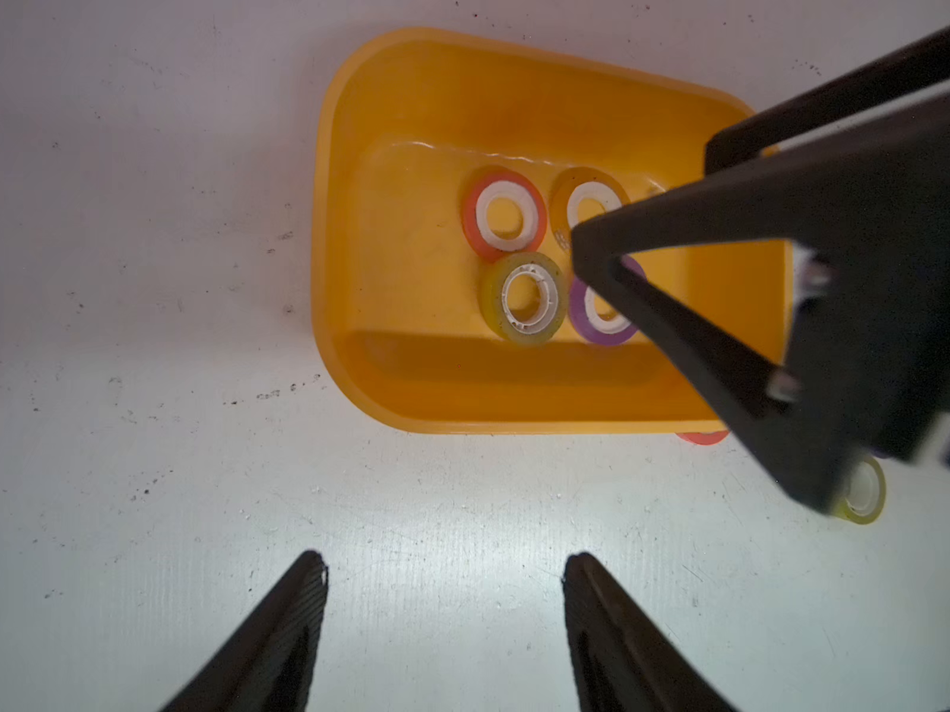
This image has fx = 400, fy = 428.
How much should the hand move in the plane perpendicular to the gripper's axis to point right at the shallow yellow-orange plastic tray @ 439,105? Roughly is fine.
Left by 1 millimeter, then up by 101 millimeters
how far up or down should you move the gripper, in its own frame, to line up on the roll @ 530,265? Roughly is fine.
Up by 26 millimeters
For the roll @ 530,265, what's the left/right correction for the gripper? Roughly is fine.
Right by 50 millimeters
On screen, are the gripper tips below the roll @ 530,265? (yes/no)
Yes
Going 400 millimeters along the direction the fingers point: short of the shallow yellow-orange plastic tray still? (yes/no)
No
